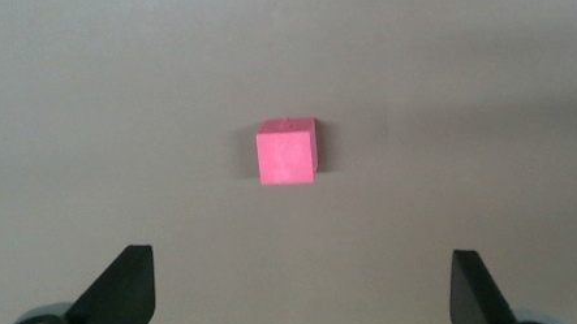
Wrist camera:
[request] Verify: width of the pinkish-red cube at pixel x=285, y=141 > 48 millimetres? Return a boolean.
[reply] True
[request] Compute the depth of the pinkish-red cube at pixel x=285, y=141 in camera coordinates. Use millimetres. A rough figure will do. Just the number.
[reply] 556
